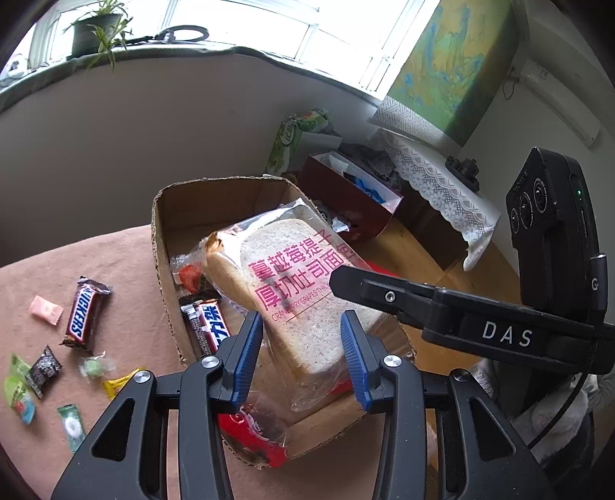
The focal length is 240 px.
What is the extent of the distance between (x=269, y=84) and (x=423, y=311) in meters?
0.73

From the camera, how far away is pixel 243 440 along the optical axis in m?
0.10

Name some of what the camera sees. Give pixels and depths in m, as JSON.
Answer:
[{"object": "open brown cardboard box", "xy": [200, 189], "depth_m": 0.234}, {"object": "pinkish-brown cloth-covered desk", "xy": [127, 262], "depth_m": 0.203}]

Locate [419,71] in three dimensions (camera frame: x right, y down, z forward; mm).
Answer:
(516, -819, 713)

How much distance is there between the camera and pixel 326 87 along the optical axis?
0.67 m

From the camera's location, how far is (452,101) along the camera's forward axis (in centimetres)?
101.3

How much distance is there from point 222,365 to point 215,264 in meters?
0.07

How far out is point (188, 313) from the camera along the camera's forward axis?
181 millimetres

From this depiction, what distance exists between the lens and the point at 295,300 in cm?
12.1

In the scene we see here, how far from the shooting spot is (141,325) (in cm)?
17.3

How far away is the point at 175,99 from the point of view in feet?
1.46

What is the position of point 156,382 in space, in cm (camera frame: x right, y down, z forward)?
(-5.2, 4.5, 6.4)

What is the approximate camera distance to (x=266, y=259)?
0.14 meters

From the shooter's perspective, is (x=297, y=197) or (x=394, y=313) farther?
(x=297, y=197)

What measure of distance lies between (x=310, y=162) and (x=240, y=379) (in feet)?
2.22

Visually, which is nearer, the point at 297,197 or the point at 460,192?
the point at 297,197

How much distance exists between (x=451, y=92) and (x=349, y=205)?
1.13 meters

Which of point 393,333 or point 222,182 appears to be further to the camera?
point 222,182
